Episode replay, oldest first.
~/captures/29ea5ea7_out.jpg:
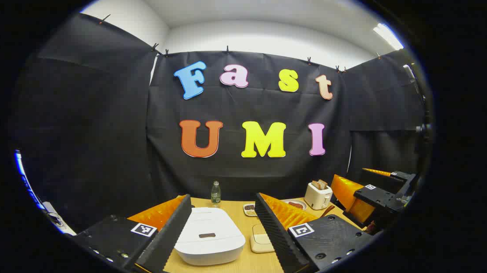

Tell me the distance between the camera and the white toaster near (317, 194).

about 66.5 cm

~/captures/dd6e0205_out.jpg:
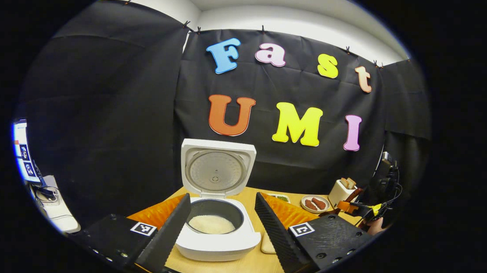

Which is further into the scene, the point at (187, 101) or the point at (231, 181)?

the point at (187, 101)

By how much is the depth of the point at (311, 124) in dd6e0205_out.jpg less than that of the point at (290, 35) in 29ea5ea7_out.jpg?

23.0 cm

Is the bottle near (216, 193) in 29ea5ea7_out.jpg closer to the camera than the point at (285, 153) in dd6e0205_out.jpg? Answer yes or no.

yes

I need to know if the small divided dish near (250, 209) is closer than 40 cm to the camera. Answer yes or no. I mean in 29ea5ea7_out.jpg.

no

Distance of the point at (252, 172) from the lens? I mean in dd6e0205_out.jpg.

about 87.8 cm

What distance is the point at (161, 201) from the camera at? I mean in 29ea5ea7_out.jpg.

about 84.9 cm

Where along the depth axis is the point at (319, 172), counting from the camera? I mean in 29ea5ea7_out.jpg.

about 95.3 cm

